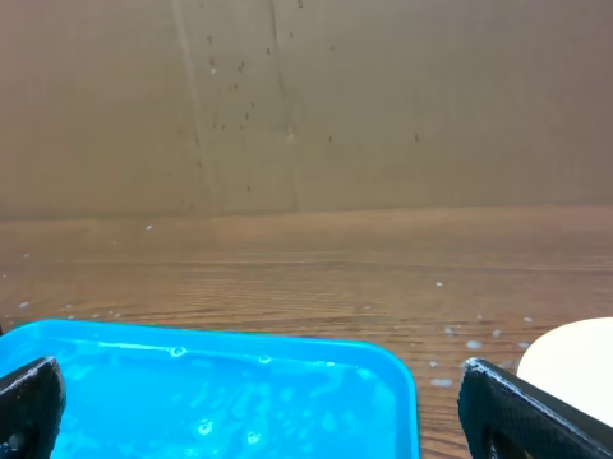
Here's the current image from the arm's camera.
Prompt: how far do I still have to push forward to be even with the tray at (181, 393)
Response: 180 millimetres

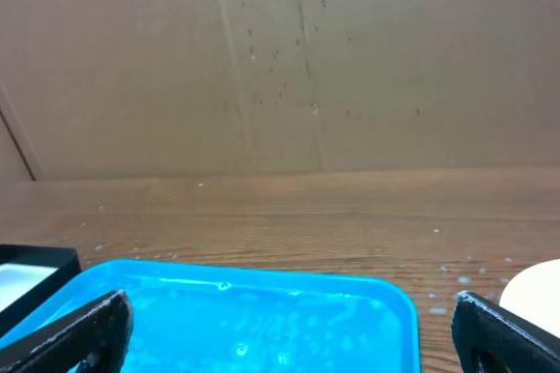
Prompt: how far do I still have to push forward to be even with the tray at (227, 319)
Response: 180 millimetres

